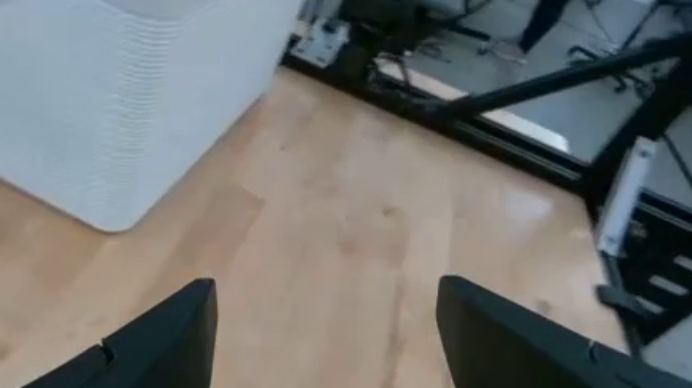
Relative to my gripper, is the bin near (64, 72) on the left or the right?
Left.

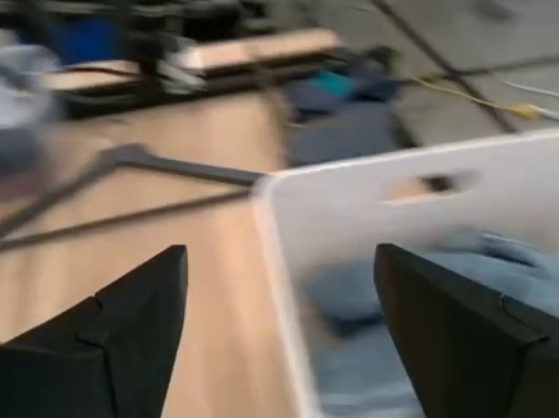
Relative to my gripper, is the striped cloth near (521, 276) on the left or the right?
Right.

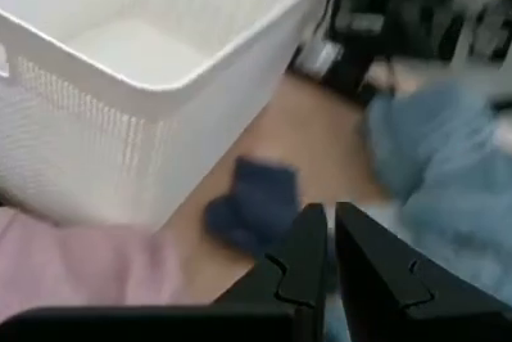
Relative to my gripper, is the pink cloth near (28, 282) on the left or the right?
Left.

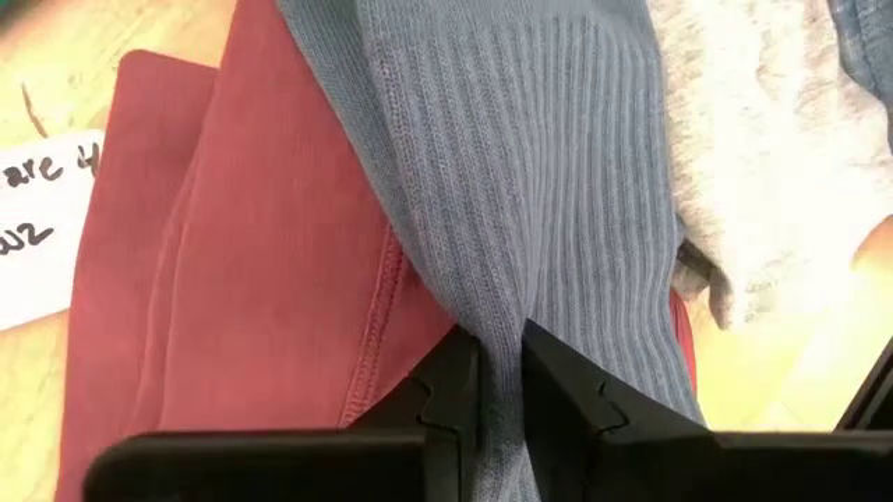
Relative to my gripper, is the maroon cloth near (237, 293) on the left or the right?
Left.

